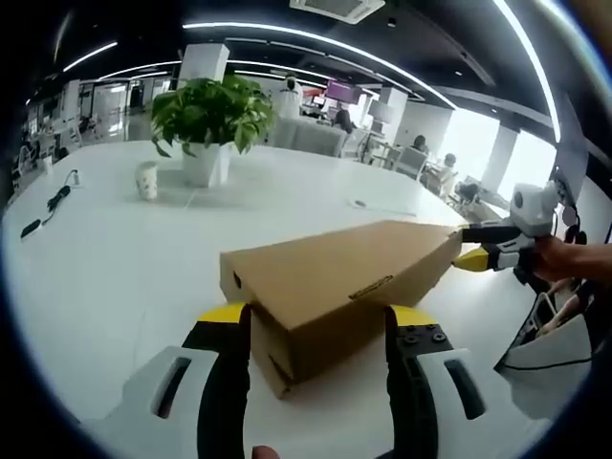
What depth does the camera see the point at (359, 339) at? Answer in m. Answer in JSON.
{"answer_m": 0.11}
Compare the depth of the point at (178, 232) and the point at (475, 129); which is closer to the camera? Answer in JSON.
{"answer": "point at (178, 232)"}
Which has the larger distance to the camera, the point at (355, 65) or the point at (315, 88)? Answer in JSON.
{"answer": "point at (315, 88)"}
